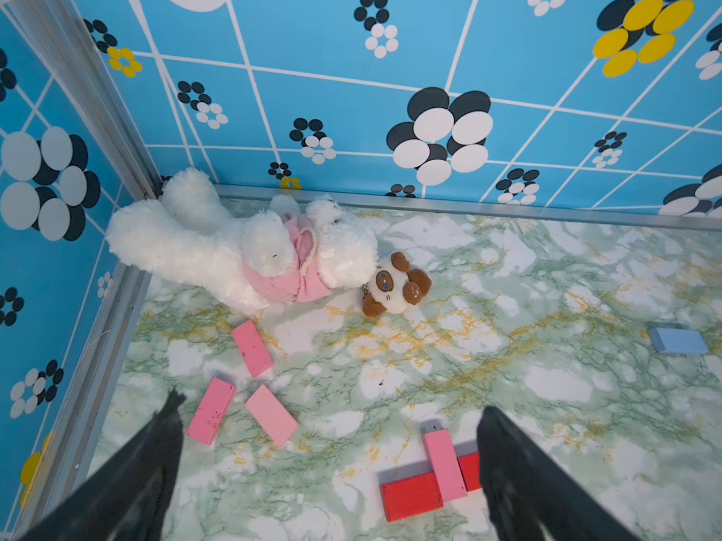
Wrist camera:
<question>Estimate the physical length of the red block at 410,496 from the picture. Measure in cm.</question>
<answer>About 6.2 centimeters</answer>
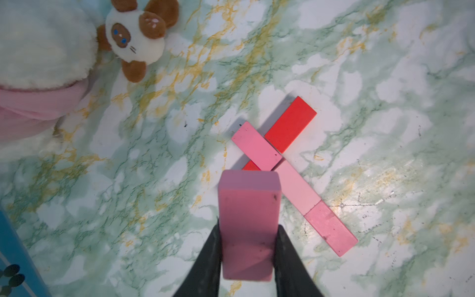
<question>Estimate the physical length of the pale pink block at 248,139 from the picture. Measure in cm.</question>
<answer>About 6.0 centimeters</answer>
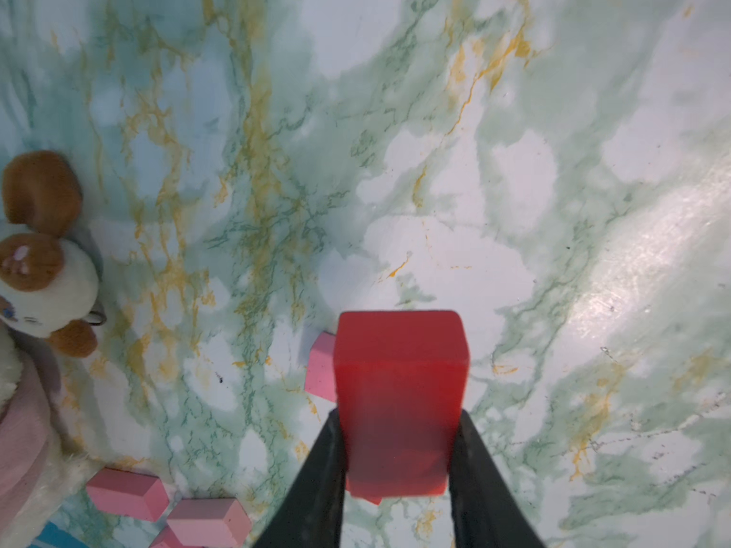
<question>Estimate the physical length of the small pink block at 125,493 from the picture. Measure in cm.</question>
<answer>About 6.4 centimeters</answer>
